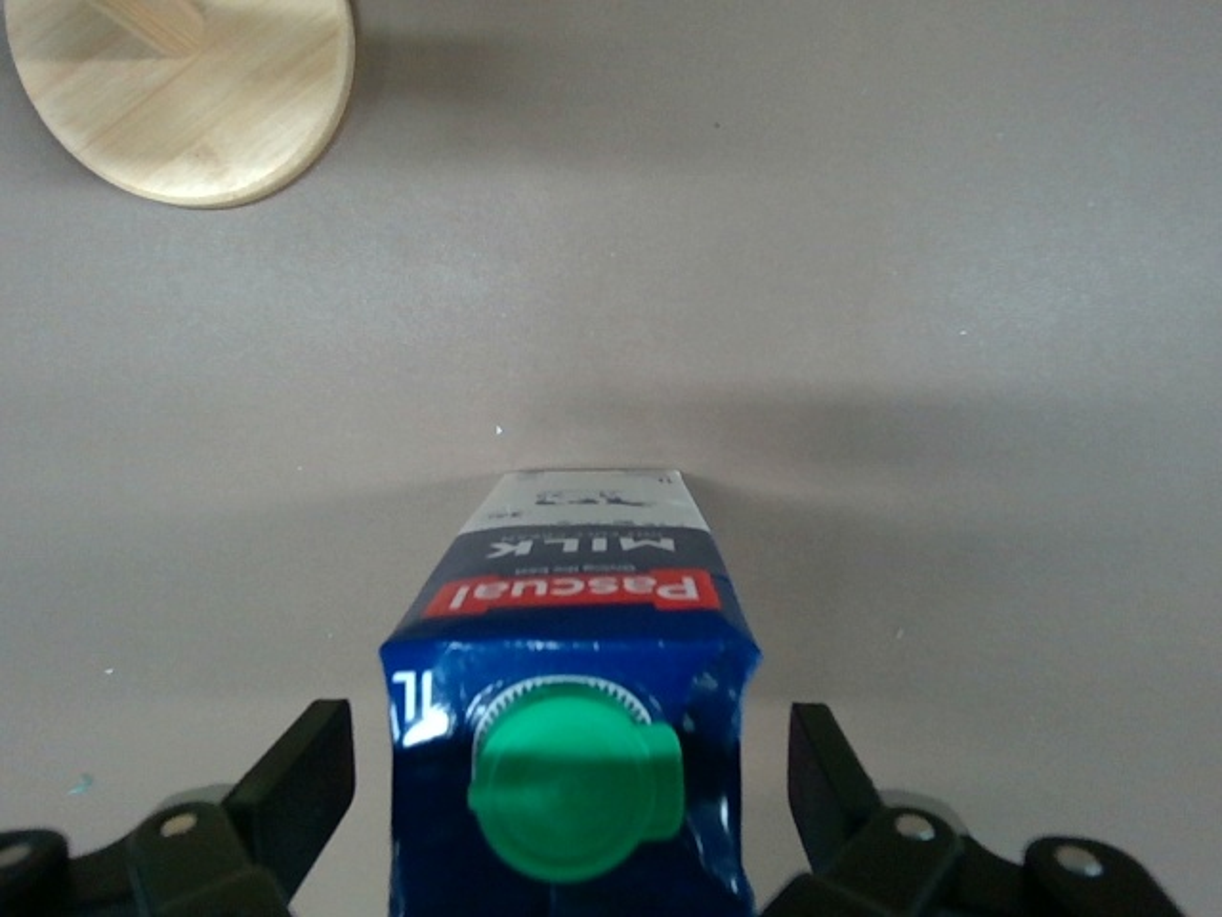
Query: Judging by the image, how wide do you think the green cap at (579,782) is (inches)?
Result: 1.4
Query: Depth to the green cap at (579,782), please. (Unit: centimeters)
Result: 12.2
